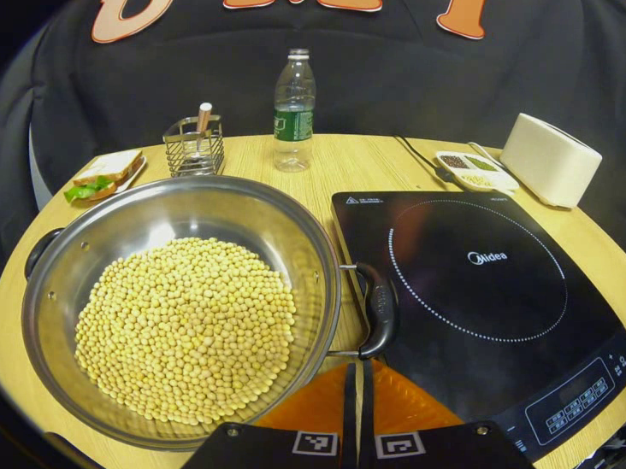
1. Compute the norm of the vector from the spot at pixel column 158, row 66 to the pot at column 180, row 307.
Approximately 65.2 cm
2. How far back from the lens is the spot at pixel column 330, row 86?
Approximately 54.1 cm
3. Are the camera and the bench at column 356, row 158 less than 66 cm apart?
Yes
4. Camera-to-induction cooktop at column 483, row 298 range?
Approximately 17.8 cm
5. If I drew a straight line from the small divided dish at column 475, row 170 to the bench at column 356, row 158, how long would it be?
Approximately 22.2 cm
6. For this image, determine the depth of the white toaster at column 550, row 161.
Approximately 33.4 cm
7. Determine the distance from the white toaster at column 550, row 161 to the induction cooktop at column 483, row 298.
Approximately 38.8 cm
8. What's the length of the vector from the spot at pixel column 330, row 86 to the spot at pixel column 404, row 305?
Approximately 57.1 cm
